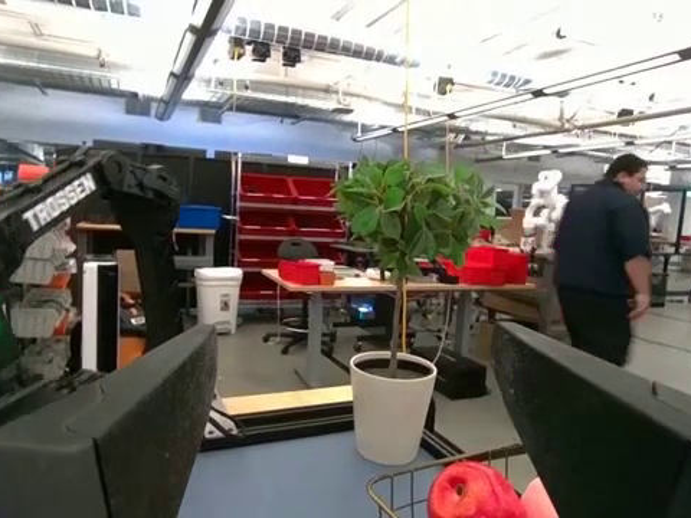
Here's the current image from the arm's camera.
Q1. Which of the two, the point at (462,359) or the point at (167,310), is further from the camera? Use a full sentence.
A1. Seen from the camera, of the point at (462,359) and the point at (167,310) the further one is the point at (462,359).

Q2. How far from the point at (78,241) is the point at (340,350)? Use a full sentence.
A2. The distance from the point at (340,350) to the point at (78,241) is 225cm.

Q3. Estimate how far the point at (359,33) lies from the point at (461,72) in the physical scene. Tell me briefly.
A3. The point at (461,72) and the point at (359,33) are 114cm apart.

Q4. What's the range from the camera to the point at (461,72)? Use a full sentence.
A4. Looking through the camera, the point at (461,72) is about 459cm away.

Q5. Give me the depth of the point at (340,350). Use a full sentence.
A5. The picture puts the point at (340,350) at a depth of 358cm.

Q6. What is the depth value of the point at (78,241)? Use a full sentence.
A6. The distance between the lens and the point at (78,241) is 353cm.

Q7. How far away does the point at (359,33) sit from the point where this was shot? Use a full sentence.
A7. In camera coordinates, the point at (359,33) has a depth of 407cm.

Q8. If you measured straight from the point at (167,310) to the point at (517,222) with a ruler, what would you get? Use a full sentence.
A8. In the real scene, the point at (167,310) and the point at (517,222) are separated by 332cm, point to point.

